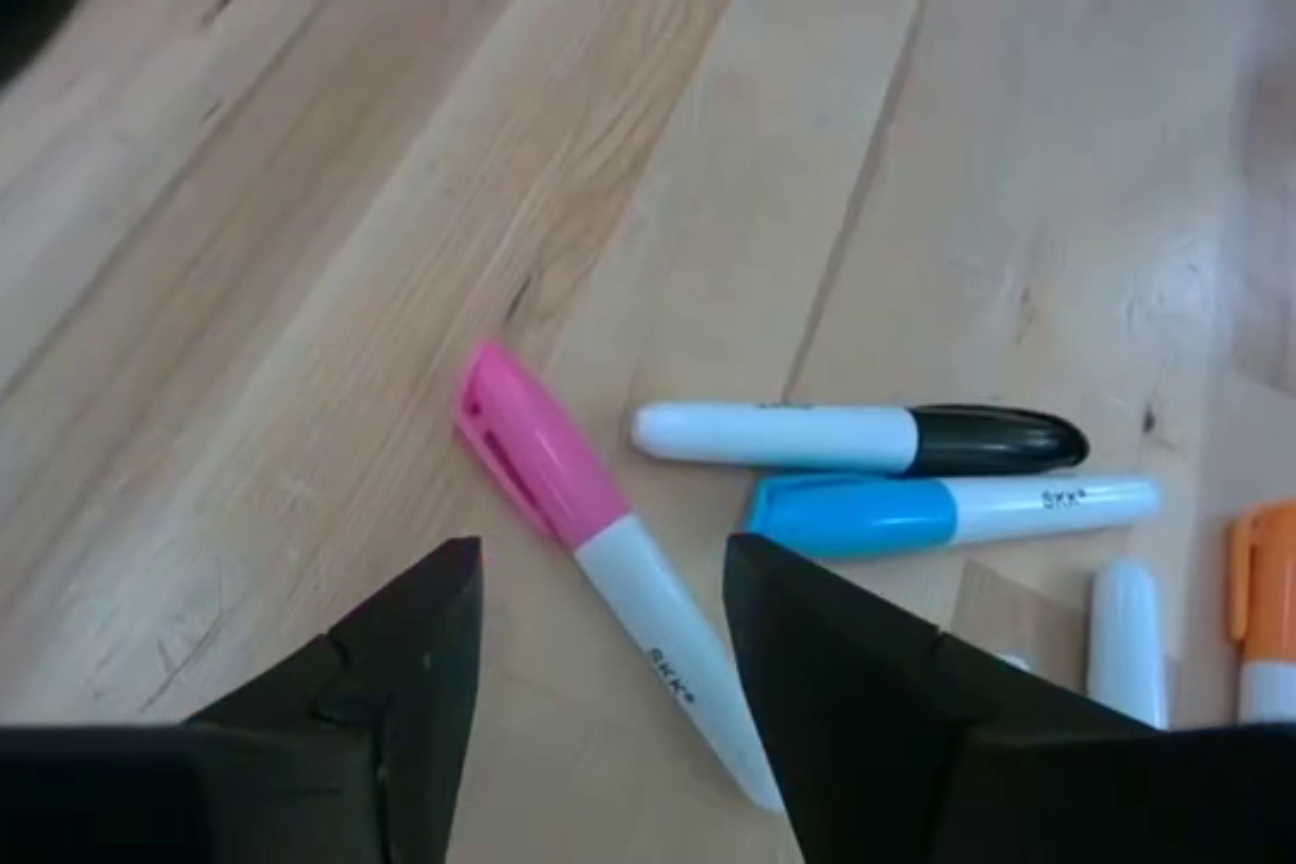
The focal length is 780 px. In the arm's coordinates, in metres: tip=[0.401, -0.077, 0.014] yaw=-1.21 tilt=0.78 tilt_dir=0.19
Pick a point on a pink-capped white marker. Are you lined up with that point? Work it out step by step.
Pink-capped white marker: pixel (606, 558)
Spot straight below the gripper: (580, 607)
Offset right in the image ≈ 0.002 m
Offset up in the image ≈ 0.006 m
Image right, in the arm's axes = (cos(yaw), sin(yaw)) = (cos(-1.21), sin(-1.21)) = (0.353, -0.936)
Image up, in the arm's axes = (-sin(yaw), cos(yaw)) = (0.936, 0.353)
Move = offset right * image right + offset up * image up = 0.002 * (0.353, -0.936) + 0.006 * (0.936, 0.353) = (0.006, 0.000) m
Goal = tip + move = (0.401, -0.077) + (0.006, 0.000) = (0.407, -0.077) m
Distance to move = sqrt(0.006^2 + 0.000^2) = 0.006 m
Lined up (within 0.02 m)? 0.006 < 0.02, so yes
